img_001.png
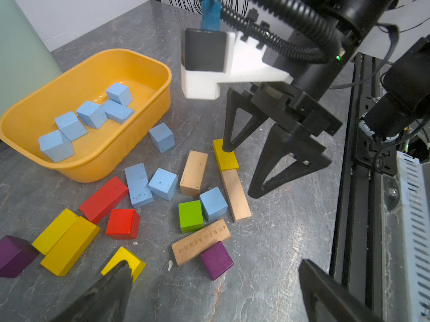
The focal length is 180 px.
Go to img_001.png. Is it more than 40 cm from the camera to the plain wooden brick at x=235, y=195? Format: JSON {"estimate": false}
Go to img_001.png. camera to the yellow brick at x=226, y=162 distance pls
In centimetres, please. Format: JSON {"estimate_cm": 29.6}
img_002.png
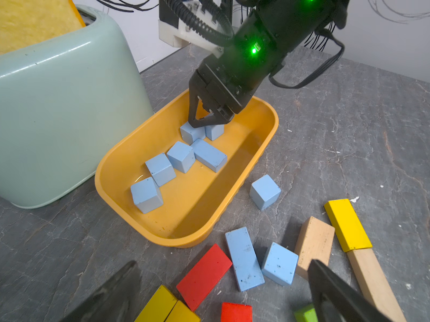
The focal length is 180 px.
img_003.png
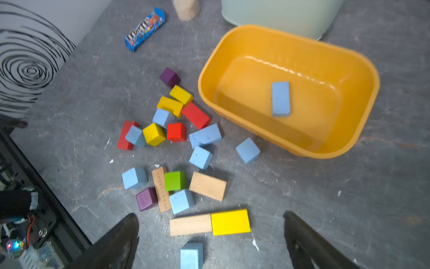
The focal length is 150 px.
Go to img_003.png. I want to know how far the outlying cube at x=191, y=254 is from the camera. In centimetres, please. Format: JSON {"estimate_cm": 23.0}
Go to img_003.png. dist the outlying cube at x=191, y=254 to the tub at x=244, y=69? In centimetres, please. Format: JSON {"estimate_cm": 32.9}
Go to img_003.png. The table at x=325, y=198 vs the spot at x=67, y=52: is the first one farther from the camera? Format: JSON {"estimate": false}
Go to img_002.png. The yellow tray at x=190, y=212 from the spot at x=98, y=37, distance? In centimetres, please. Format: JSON {"estimate_cm": 22.4}
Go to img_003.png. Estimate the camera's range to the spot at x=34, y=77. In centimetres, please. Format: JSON {"estimate_cm": 48.7}
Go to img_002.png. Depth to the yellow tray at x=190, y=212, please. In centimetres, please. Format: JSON {"estimate_cm": 25.4}
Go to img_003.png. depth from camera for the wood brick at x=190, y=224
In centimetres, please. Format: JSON {"estimate_cm": 25.6}
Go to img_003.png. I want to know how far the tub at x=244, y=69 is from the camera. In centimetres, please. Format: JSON {"estimate_cm": 32.0}
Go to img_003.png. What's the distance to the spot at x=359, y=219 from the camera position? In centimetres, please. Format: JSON {"estimate_cm": 22.0}
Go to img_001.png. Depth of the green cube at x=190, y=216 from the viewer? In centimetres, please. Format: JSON {"estimate_cm": 23.2}
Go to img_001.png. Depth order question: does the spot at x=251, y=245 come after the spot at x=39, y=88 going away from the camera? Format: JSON {"estimate": false}
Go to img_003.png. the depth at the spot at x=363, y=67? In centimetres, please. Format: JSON {"estimate_cm": 21.6}
